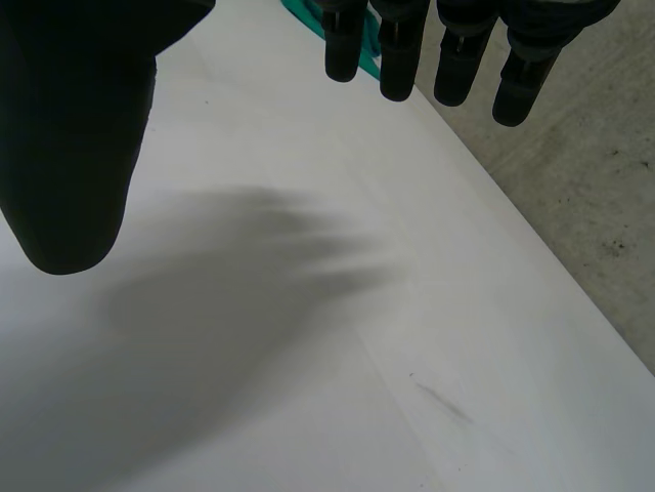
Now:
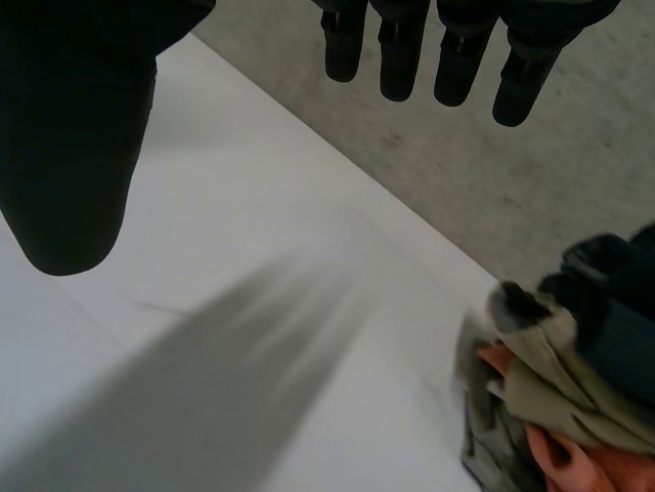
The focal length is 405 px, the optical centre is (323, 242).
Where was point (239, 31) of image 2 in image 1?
[471, 99]
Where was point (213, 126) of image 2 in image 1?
[449, 193]
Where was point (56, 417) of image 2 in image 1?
out of view
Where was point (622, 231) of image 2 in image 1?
out of view
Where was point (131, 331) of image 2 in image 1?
[420, 418]
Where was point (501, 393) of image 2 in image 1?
out of view
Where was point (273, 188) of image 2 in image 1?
[502, 274]
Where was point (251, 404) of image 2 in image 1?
out of view
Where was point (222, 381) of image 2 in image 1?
out of view
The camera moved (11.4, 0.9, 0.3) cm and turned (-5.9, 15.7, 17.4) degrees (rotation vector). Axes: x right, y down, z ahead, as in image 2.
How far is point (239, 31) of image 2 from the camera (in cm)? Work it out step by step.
In image 1: (471, 99)
Lens distortion: small
Corrected for the turn = (471, 99) rotated by (5.9, -15.7, -17.4) degrees = (305, 37)
Parallax in x = 305 − 239 = 66 px
Pixels from centre = 305 − 323 = -18 px
Depth = (focal length × move right − pixels from centre × move ahead) / parallax = (405 × 11.4 − (-18) × 0.3) / 66 = (4617 − (-5.4)) / 66 = 4622.4 / 66 = 70.0 cm
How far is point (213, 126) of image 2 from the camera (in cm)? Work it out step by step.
In image 1: (449, 193)
Lens distortion: small
Corrected for the turn = (449, 193) rotated by (5.9, -15.7, -17.4) degrees = (311, 135)
Parallax in x = 311 − 213 = 98 px
Pixels from centre = 311 − 323 = -12 px
Depth = (focal length × move right − pixels from centre × move ahead) / parallax = (405 × 11.4 − (-12) × 0.3) / 98 = (4617 − (-3.6)) / 98 = 4620.6 / 98 = 47.1 cm
